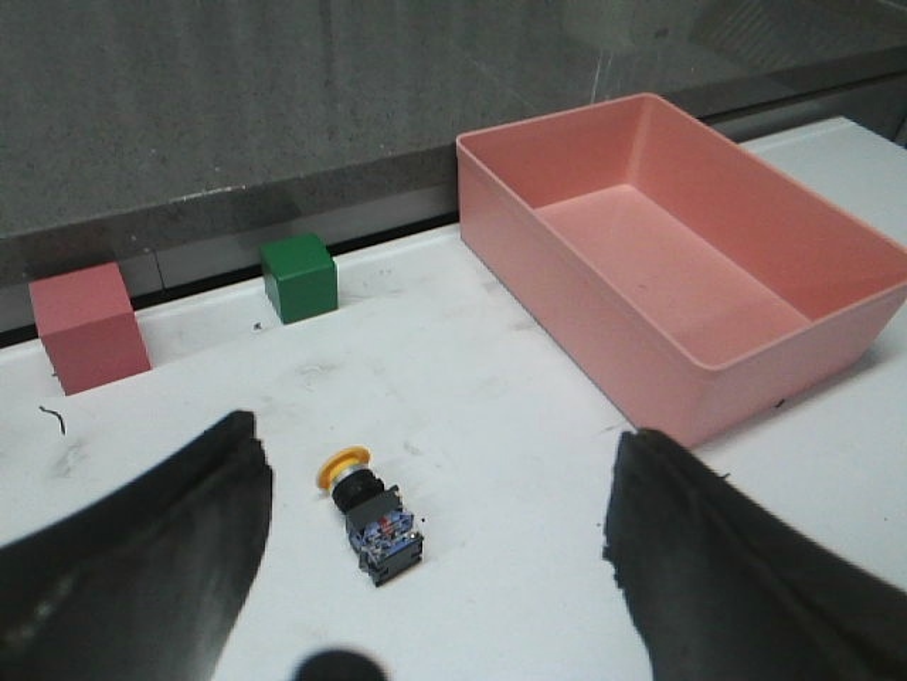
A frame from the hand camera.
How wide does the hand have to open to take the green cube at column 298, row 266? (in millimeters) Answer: 58 millimeters wide.
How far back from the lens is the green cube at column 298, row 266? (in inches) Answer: Depth: 21.6 inches.
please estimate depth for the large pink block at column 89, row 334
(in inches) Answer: Roughly 18.9 inches.
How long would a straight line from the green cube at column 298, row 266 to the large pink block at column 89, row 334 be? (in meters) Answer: Roughly 0.153 meters in a straight line.
